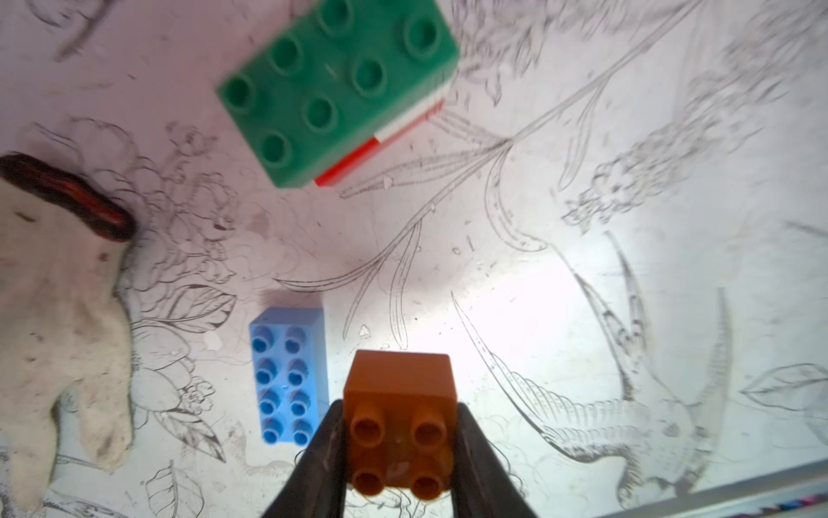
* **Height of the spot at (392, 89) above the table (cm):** 5.9
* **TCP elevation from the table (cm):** 6.3
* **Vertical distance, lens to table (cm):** 14.3
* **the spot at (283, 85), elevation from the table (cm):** 6.0
